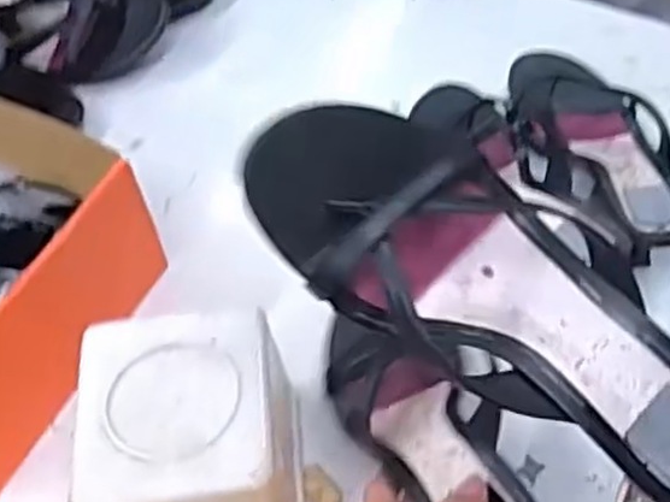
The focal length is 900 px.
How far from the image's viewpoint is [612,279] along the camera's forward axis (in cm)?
37.6

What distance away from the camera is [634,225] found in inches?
22.29

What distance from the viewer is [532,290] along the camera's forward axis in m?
0.386

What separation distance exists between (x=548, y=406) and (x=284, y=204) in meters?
0.138

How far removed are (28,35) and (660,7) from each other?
0.548 metres

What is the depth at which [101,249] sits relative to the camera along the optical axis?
1.886ft

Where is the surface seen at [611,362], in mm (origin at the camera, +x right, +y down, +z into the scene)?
(118, 47, 365)

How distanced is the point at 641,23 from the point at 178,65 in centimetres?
40.2

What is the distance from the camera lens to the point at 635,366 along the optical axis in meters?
0.364

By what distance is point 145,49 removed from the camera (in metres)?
0.775

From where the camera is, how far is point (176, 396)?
0.472 m

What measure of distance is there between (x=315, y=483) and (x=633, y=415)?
232mm

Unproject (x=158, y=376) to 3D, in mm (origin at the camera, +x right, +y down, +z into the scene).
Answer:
(-86, 64, 480)

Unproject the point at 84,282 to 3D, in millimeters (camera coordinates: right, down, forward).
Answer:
(-145, 19, 573)

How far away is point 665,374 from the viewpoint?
364 mm

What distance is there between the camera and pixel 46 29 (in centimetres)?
76.9

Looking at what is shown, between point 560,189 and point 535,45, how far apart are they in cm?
21.1

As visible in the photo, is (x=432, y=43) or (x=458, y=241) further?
(x=432, y=43)

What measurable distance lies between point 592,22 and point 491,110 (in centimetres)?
17.2
